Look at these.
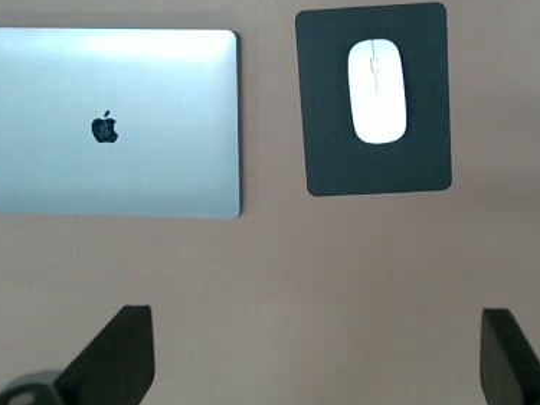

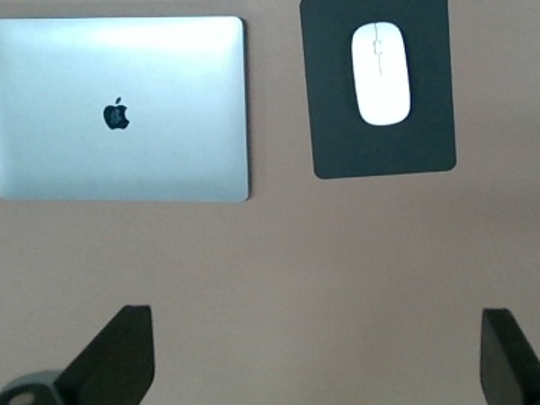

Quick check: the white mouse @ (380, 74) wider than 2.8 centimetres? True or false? true
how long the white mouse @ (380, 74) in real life ~11.0 centimetres
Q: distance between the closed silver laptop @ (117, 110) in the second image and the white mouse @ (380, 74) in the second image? ~30.6 centimetres
